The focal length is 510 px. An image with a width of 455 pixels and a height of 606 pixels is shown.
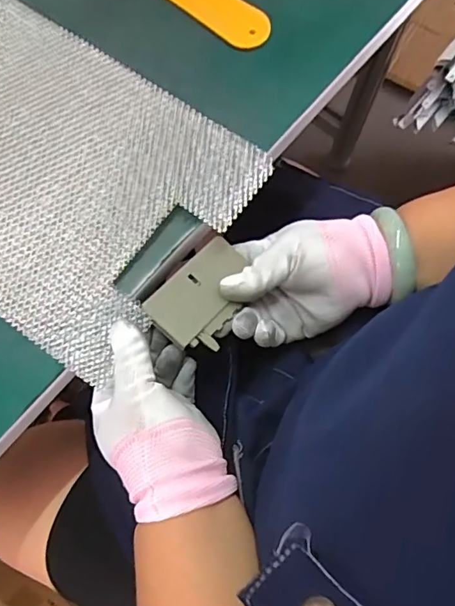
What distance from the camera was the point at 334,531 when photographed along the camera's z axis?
6.97 inches

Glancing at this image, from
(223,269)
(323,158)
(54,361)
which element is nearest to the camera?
(54,361)

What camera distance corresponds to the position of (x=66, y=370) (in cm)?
33.5

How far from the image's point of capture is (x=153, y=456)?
283 mm

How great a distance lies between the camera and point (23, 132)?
39.2 cm

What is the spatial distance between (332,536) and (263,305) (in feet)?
0.73

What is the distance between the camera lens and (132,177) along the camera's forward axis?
373 millimetres

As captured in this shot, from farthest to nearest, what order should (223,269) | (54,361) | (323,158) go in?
1. (323,158)
2. (223,269)
3. (54,361)

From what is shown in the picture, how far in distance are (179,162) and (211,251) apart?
0.07m

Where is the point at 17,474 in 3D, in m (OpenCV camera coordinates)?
(-0.203, 0.167, 0.459)

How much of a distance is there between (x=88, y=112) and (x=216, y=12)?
133 millimetres

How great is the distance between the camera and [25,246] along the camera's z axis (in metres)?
0.36

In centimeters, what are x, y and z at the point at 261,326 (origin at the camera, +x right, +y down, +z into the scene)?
(2.2, 2.0, 35.1)

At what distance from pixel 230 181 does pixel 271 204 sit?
13.6 cm

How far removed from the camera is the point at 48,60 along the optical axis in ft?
1.33

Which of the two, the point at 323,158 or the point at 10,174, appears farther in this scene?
the point at 323,158

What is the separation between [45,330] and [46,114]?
16.6 centimetres

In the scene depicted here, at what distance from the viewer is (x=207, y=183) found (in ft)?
1.22

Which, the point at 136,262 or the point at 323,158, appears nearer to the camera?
the point at 136,262

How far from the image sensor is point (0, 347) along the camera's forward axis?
339mm

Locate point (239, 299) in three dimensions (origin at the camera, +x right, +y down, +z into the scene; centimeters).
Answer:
(0.7, 0.1, 35.9)

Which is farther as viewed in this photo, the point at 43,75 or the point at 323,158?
the point at 323,158

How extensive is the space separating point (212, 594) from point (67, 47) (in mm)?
393
